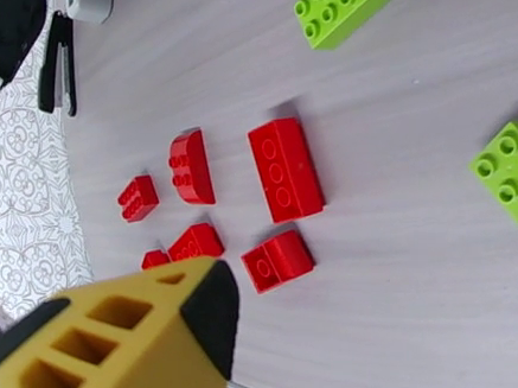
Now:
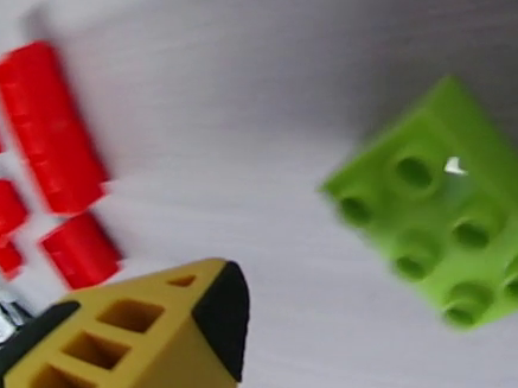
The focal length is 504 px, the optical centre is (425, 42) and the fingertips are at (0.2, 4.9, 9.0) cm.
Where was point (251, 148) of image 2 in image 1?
[426, 166]
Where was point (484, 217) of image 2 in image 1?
out of view
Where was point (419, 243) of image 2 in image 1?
[508, 184]
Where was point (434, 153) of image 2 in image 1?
[514, 139]
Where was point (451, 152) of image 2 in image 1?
out of view
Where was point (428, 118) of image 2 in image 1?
[512, 126]
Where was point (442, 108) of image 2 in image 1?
[515, 122]
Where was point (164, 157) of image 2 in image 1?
[373, 180]
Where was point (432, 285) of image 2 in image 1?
[514, 206]
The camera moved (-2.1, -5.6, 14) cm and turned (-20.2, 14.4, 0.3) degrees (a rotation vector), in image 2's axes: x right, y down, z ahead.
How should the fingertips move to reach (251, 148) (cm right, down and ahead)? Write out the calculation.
Match in image 1: (426, 166)
Lens distortion: small
With the camera's turn undone = (426, 166) rotated by (20.2, -14.4, -0.3) degrees = (297, -14)
Disparity in y = -14 - 148 = -162 px
Pixels from centre = -14 - 42 = -56 px
Depth = (focal length · move down - pixels from centre · move ahead) / disparity = (504 · (-5.6) - (-56) · 14) / (-162) = (-2822.4 - (-784)) / (-162) = -2038.4 / (-162) = 12.6 cm
Right of the camera ≈ -4.6 cm
Down from the camera ≈ 2.8 cm
Offset = (right, down, depth) - fingertips = (-4.6, 2.8, 12.6) - (0.2, 4.9, 9.0) = (-4.8, -2.1, 3.6) cm
Between the fingers? no
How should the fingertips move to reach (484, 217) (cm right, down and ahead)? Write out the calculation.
Match in image 1: out of view, so can't triangulate
Depth by eye ≈ 8.4 cm
Right of the camera ≈ 1.0 cm
Down from the camera ≈ 3.1 cm
Offset = (right, down, depth) - fingertips = (1.0, 3.1, 8.4) - (0.2, 4.9, 9.0) = (0.8, -1.8, -0.6) cm
Between the fingers? no
